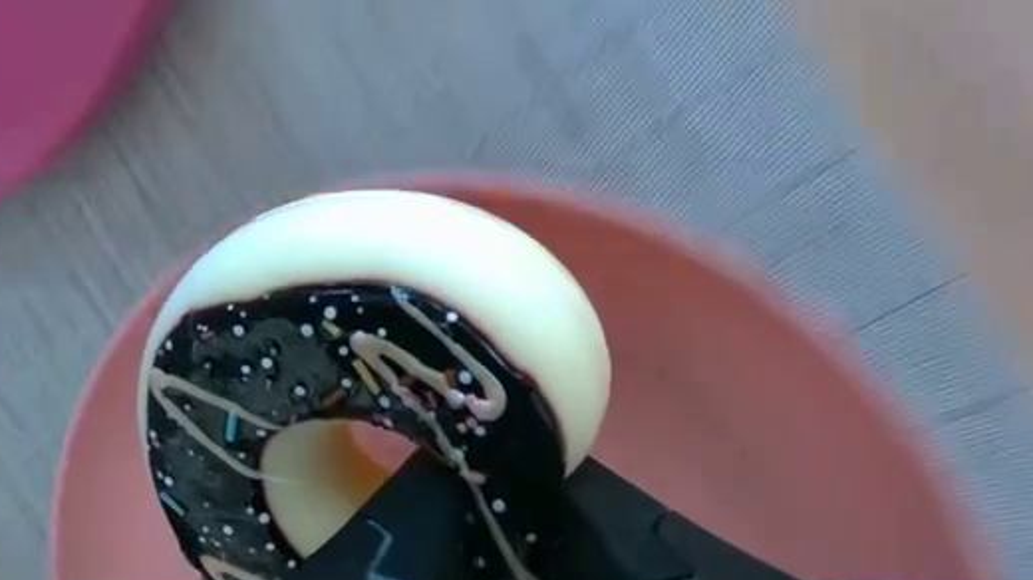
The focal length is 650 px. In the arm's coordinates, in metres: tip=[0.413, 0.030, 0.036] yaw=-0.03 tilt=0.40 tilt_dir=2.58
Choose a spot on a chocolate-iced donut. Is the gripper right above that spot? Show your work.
Chocolate-iced donut: at (378, 406)
Going straight down, the gripper lands at: (508, 468)
Offset right in the image: about -0.009 m
Offset up in the image: about 0.016 m
Image right, in the arm's axes = (cos(yaw), sin(yaw)) = (cos(-0.03), sin(-0.03)) = (1.000, -0.030)
Image up, in the arm's axes = (-sin(yaw), cos(yaw)) = (0.030, 1.000)
Move = offset right * image right + offset up * image up = -0.009 * (1.000, -0.030) + 0.016 * (0.030, 1.000) = (-0.009, 0.016) m
Target = tip + move = (0.413, 0.030) + (-0.009, 0.016) = (0.404, 0.046) m
Length of the move = sqrt((-0.009)^2 + 0.016^2) = 0.018 m
Lined up (within 0.02 m)? 0.018 < 0.02, so yes
